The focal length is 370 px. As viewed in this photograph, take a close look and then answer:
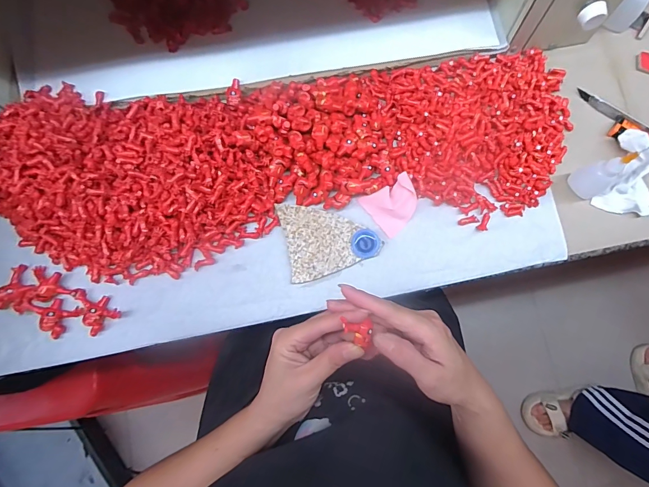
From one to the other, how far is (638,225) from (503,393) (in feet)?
2.624

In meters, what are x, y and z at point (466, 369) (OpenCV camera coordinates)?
(0.113, 0.100, 0.283)

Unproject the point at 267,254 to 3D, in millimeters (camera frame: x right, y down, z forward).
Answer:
(-58, 12, 403)

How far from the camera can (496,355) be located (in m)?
1.040

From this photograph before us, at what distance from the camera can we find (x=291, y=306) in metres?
0.390

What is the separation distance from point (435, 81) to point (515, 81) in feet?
0.296

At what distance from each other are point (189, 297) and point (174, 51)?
0.273 meters

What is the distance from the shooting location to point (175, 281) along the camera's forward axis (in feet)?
1.338

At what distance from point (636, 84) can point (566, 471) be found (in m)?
1.058

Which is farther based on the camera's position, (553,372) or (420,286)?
(553,372)

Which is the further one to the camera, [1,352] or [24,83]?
[24,83]

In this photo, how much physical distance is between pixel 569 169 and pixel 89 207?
0.509 metres

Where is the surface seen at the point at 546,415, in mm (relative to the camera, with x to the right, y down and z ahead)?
(606, 469, 950)

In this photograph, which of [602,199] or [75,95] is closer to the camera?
[602,199]

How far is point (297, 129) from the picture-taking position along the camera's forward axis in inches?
15.58

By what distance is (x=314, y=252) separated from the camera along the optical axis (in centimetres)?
39.5

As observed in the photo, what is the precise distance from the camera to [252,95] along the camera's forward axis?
1.397ft

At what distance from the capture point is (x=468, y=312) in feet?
3.520

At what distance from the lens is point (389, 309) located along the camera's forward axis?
0.286 meters

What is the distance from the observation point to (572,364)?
0.947 m

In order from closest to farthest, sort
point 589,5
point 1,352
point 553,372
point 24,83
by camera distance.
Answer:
point 589,5
point 1,352
point 24,83
point 553,372

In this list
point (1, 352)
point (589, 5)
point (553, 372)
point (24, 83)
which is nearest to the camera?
point (589, 5)

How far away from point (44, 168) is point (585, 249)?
0.561 meters
